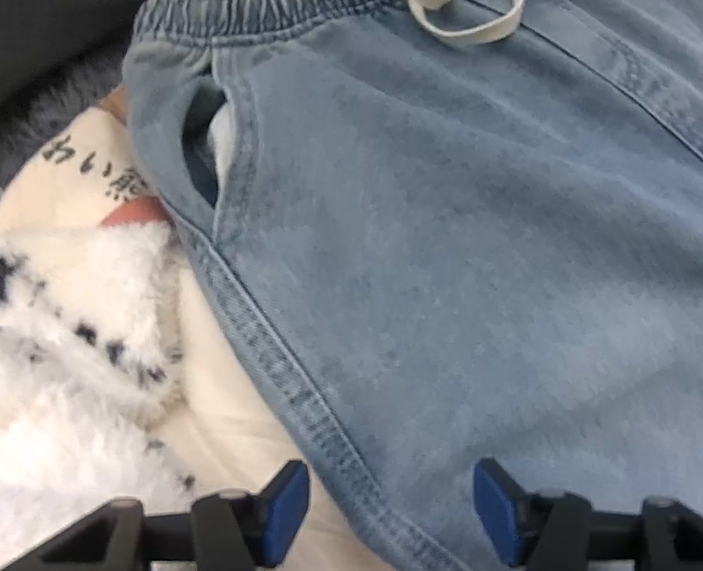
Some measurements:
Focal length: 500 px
[request] Please identify which of point [466, 531] and point [508, 207] is nearest the camera.
[reply] point [466, 531]
[request] At what distance from the camera does point [597, 351] appear, in cm? Number only.
[reply] 20.0
[request] I'd like the distance from the camera to point [498, 209]. I need it in cm. Number only.
[reply] 21.5
[request] depth from camera for point [347, 309]
I need it in cm. Number only.
[reply] 20.9
[request] Give me the range from the camera to point [297, 452]. I need it in cm. Number only.
[reply] 20.1
[request] From the camera, how far is point [206, 207], in cm? Number only.
[reply] 20.8
[request] need distance point [508, 207] to point [498, 209]
I need it in cm. Number only.
[reply] 0.5
[request] Kindly provide the distance between point [297, 452] and point [466, 531]. I need it in cm. Number only.
[reply] 8.0
